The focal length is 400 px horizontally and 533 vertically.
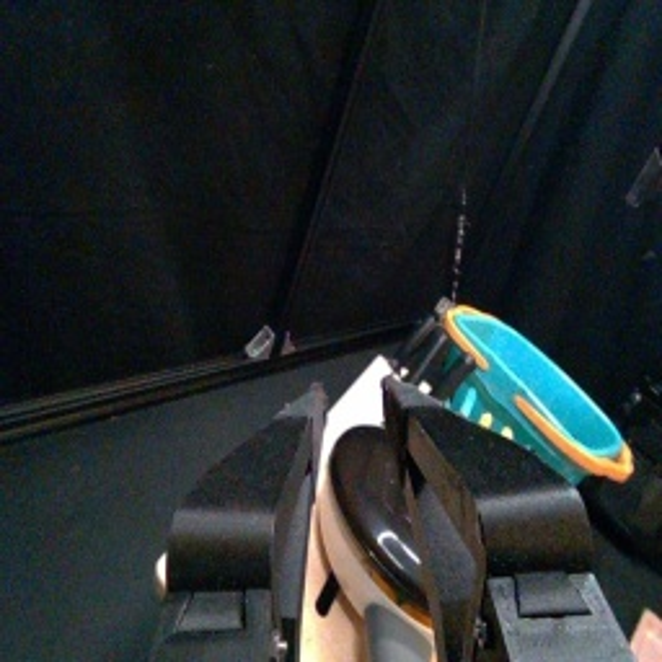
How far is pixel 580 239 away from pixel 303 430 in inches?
44.23

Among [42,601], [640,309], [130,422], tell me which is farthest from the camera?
[640,309]

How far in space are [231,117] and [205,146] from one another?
33 millimetres

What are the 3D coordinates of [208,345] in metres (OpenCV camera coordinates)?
(-0.146, 0.010, 0.507)

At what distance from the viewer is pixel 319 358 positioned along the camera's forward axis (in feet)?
2.209

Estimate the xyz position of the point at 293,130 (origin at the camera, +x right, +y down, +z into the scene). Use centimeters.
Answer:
(-3.4, -17.1, 45.0)

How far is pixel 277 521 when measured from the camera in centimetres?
7.5

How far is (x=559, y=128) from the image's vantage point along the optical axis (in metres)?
1.004

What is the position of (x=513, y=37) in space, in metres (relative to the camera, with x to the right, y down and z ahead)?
(0.344, -0.405, 0.725)

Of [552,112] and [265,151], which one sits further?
[552,112]

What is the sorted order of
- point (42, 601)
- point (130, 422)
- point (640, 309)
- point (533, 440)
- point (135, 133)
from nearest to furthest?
point (42, 601)
point (135, 133)
point (130, 422)
point (533, 440)
point (640, 309)

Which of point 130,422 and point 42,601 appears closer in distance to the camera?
point 42,601

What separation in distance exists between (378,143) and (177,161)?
0.298m

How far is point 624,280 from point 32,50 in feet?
3.767

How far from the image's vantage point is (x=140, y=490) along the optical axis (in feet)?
1.233

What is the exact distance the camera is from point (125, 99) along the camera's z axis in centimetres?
32.2

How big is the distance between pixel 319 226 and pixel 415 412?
441mm

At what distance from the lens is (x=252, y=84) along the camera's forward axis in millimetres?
391

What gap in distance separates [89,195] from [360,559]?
1.004 ft

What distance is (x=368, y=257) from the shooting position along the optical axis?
0.682 meters

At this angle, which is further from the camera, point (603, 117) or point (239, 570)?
point (603, 117)

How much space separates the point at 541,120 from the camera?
975 millimetres

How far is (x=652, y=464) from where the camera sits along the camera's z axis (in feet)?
2.263
